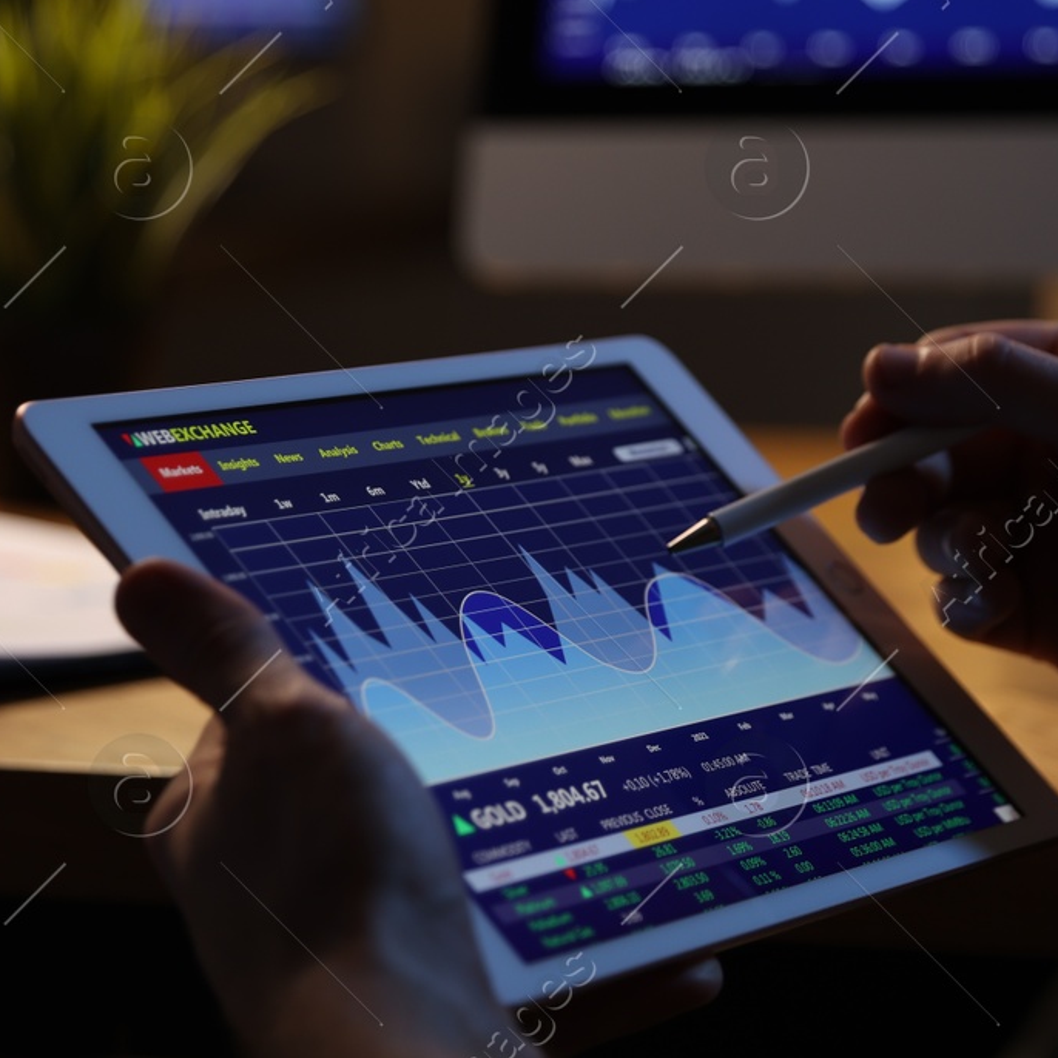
[request] Ignore everything else; how wide is the tablet near x=566, y=640? Tell me briefly.
[reply] The real width of the tablet near x=566, y=640 is roughly 0.149 m.
[request] what length is the tablet near x=566, y=640
Tell me briefly.
[reply] Measured along its longest side, the tablet near x=566, y=640 is about 0.266 m.
[request] How far is it from the stylus pen near x=913, y=440 over to the tablet near x=566, y=640? Tell me briefly.
[reply] The stylus pen near x=913, y=440 and the tablet near x=566, y=640 sit about 0.136 m from each other.
[request] Find the distance between the tablet near x=566, y=640 and the camera. Tell me briefly.
[reply] From where the picture was taken, the tablet near x=566, y=640 is about 0.760 m away.
